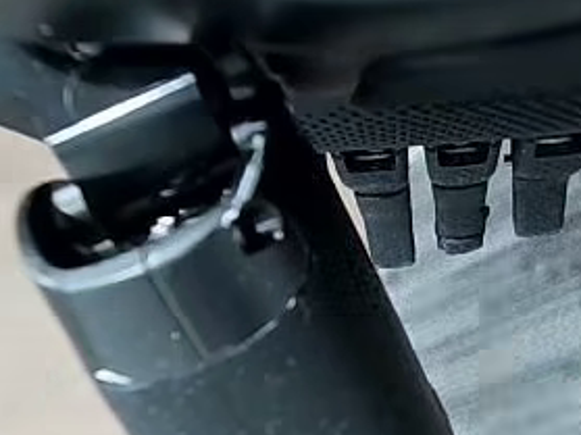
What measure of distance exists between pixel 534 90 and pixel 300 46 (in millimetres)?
28

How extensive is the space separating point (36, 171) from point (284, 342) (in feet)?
1.37

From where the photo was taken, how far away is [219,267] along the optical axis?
6.1cm

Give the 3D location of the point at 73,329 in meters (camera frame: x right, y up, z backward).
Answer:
(-0.021, -0.011, -0.065)

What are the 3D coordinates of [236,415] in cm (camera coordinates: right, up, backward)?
(-0.6, -2.1, -6.6)

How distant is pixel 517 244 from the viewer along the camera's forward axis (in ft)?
2.06

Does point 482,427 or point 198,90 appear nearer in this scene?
point 198,90

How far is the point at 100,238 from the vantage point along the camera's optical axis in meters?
0.07

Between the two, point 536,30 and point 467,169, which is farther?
point 467,169

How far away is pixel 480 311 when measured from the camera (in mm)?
648

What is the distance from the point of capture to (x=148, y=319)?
0.203ft

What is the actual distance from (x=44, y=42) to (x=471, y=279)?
639 mm

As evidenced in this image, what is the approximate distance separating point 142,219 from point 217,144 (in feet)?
0.04

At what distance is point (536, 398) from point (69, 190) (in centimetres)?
62.2

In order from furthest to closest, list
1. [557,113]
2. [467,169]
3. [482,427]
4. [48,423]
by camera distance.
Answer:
[482,427] → [48,423] → [467,169] → [557,113]

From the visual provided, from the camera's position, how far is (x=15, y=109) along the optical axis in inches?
2.67

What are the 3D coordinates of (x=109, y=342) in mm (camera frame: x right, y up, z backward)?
(-18, -12, -64)

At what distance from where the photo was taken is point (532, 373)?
603 mm

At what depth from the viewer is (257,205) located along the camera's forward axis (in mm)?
63

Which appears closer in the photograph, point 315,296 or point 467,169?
point 315,296

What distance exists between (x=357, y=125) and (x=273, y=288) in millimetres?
29

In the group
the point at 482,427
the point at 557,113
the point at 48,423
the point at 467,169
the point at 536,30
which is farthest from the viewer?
the point at 482,427

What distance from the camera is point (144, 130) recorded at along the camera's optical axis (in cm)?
6.5
